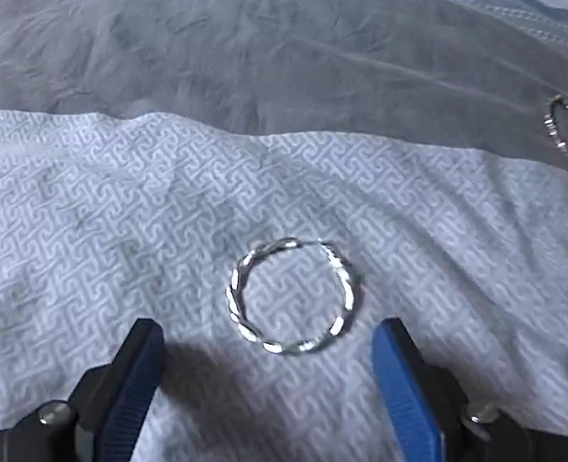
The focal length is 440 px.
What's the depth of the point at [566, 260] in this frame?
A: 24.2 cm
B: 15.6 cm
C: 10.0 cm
B
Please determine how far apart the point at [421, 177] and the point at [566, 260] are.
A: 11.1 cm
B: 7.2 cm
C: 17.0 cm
B
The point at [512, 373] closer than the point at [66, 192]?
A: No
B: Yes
B
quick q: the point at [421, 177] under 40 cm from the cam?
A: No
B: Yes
B
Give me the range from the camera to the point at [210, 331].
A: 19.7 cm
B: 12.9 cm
B
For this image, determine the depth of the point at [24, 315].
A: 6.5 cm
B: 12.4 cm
B
